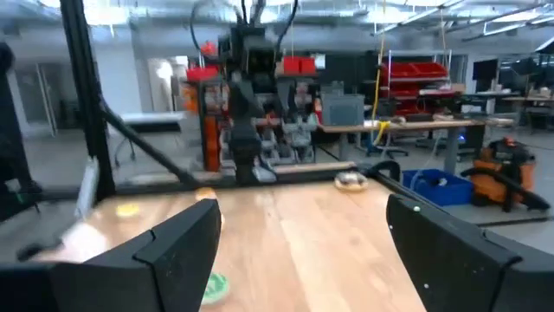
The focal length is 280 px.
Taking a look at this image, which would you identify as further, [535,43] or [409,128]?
[535,43]

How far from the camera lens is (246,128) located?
71.0cm

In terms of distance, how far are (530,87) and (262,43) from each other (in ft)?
17.410

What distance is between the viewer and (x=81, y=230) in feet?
1.750

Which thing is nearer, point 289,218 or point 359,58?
point 289,218

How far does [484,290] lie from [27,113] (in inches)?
223.27

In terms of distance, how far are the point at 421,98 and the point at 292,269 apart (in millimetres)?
3475

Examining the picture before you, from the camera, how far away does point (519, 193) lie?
2306 millimetres

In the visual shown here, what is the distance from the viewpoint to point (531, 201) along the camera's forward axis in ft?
7.538

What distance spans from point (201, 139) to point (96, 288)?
2522 mm

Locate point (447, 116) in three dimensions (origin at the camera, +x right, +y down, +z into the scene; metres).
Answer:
(1.709, -0.424, 2.811)

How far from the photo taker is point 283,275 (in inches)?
15.32

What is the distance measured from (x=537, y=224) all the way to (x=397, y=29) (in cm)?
362.8

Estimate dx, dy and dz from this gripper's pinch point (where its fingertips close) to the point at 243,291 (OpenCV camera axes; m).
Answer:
(-0.056, 0.153, 0.250)

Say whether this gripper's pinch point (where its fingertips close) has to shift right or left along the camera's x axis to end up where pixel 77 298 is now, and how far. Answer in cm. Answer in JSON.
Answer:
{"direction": "left", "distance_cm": 3.9}

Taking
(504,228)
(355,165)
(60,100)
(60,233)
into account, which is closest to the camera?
(60,233)

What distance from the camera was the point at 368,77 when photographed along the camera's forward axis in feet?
11.896

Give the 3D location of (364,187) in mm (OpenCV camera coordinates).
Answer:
(214, 73, 694)

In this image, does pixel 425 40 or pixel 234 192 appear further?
pixel 425 40

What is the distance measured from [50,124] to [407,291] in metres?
5.497

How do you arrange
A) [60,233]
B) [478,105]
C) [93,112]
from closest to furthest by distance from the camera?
[60,233]
[93,112]
[478,105]

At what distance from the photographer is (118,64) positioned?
4.248m

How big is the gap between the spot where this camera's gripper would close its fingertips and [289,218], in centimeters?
45.9

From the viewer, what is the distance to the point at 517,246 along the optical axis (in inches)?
2.56

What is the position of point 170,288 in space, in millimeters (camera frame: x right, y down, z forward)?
(-25, 30, 65)

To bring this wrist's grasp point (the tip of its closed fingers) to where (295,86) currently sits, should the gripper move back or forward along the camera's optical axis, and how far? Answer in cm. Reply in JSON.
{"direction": "forward", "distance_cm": 33.7}

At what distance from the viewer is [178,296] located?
0.229 feet
